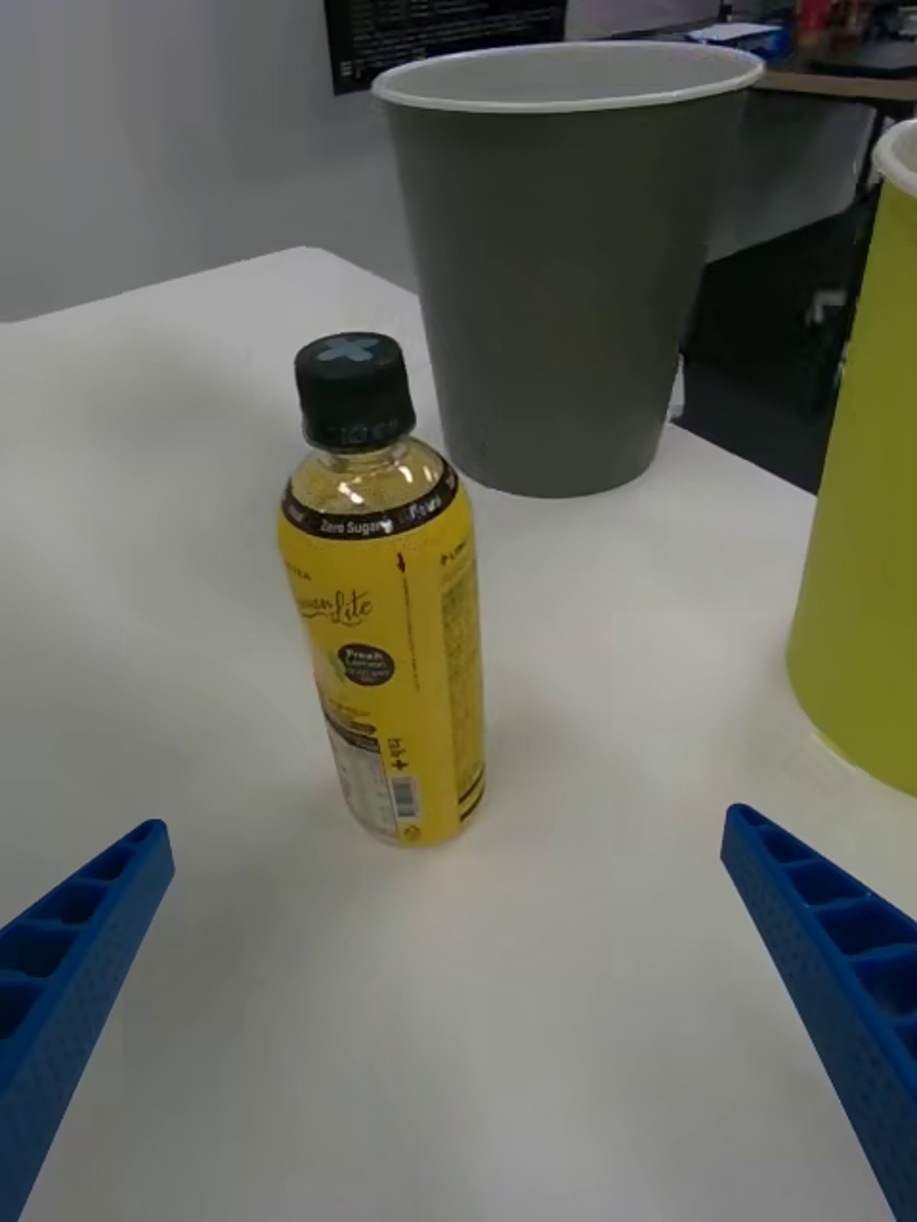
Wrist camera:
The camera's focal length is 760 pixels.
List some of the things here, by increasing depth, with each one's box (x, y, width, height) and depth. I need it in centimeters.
- yellow bottle: [279, 332, 204, 514], 21.4 cm
- yellow-green bucket: [787, 120, 130, 674], 31.5 cm
- gray bucket: [374, 42, 388, 454], 36.4 cm
- black sign: [325, 0, 240, 94], 132.6 cm

